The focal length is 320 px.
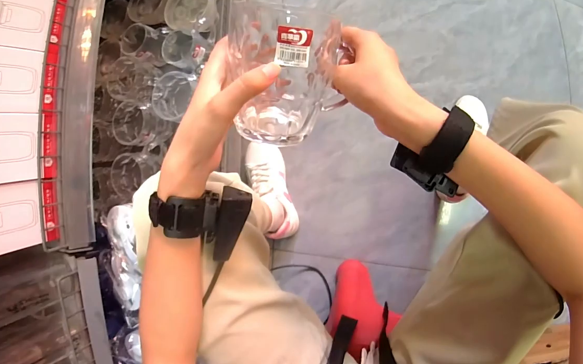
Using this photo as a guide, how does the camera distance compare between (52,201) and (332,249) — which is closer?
(52,201)

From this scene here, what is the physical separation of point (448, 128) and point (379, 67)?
0.071 metres

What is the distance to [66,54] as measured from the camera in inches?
12.91

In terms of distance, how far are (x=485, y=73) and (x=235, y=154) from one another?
68.5 cm

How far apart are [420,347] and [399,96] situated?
30.6 centimetres

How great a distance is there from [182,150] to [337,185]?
61.7 cm

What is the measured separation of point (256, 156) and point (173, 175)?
57.6 centimetres

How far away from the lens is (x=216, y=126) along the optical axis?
225 millimetres

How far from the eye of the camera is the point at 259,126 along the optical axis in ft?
0.955

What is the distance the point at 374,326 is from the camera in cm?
53.3

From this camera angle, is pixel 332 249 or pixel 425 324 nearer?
pixel 425 324

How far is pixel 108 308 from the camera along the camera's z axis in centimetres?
59.1

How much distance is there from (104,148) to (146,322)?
1.858 ft

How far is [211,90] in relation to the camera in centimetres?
24.8

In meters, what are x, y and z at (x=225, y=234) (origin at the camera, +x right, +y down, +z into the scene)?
(-0.062, 0.050, 0.296)

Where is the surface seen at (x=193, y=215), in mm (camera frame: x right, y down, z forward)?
(-82, 27, 259)

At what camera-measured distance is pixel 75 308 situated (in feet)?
1.183

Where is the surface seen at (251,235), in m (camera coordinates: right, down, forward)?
(-0.049, 0.066, 0.389)

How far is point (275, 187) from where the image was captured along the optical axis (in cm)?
75.9

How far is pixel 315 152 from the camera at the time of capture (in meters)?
0.838
